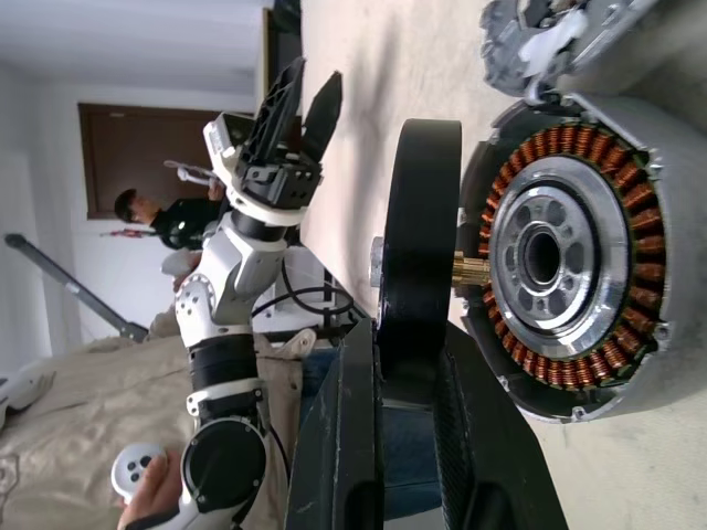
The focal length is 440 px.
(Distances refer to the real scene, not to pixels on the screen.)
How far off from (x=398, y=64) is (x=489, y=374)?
306 mm

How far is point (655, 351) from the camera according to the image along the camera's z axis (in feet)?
0.35

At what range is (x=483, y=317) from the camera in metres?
0.18

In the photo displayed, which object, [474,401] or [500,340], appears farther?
[500,340]

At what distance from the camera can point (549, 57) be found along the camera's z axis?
136mm

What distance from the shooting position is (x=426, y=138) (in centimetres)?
8.9

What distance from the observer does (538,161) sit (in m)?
0.14

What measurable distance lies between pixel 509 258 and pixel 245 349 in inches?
10.85

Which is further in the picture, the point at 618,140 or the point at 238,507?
the point at 238,507

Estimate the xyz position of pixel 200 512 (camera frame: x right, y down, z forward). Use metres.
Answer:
(-0.112, 0.187, 0.326)

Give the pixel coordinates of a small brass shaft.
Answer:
[471,266]

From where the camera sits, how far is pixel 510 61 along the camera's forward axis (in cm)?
15.2

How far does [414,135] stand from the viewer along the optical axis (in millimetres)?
90

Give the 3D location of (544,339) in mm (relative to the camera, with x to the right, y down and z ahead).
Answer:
(64, 24, 143)

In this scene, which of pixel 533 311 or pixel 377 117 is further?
pixel 377 117

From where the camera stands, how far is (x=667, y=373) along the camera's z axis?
111 millimetres

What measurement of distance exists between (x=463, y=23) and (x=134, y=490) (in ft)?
1.76

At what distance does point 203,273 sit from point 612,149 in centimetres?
32.4
